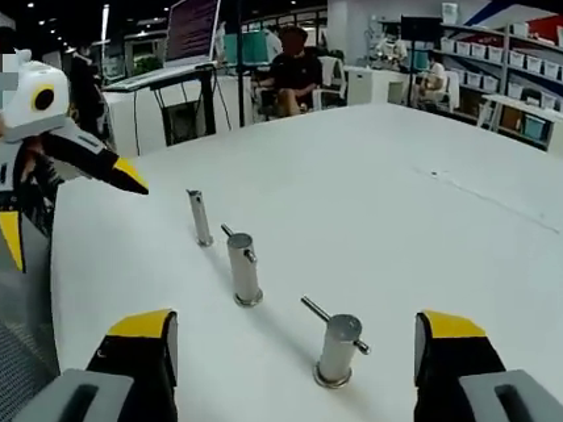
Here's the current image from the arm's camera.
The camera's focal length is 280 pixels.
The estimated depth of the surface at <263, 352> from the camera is 18.9 cm.
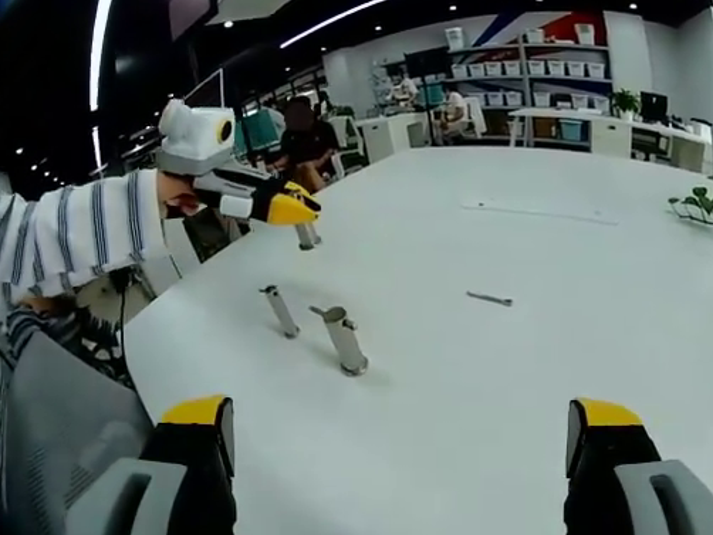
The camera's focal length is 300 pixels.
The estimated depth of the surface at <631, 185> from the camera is 46.5 cm.
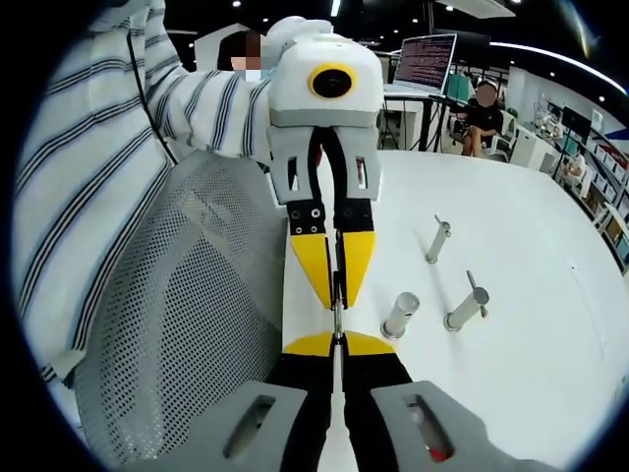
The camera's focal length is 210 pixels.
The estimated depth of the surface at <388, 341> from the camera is 18.9 cm.
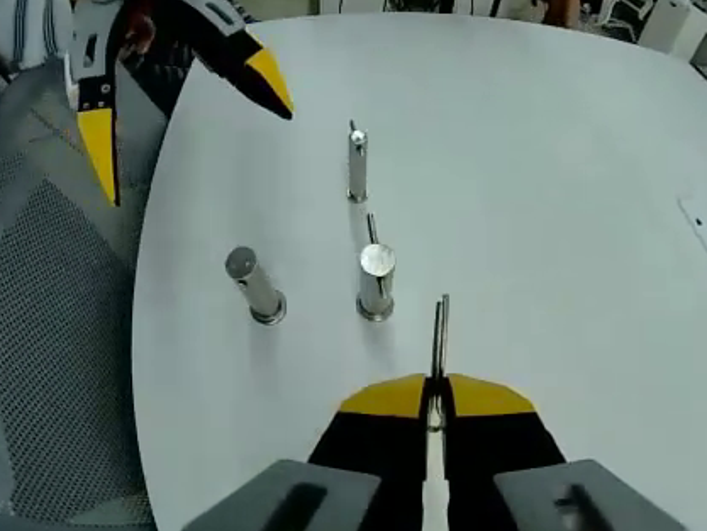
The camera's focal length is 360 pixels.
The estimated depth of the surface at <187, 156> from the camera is 31.6 cm.
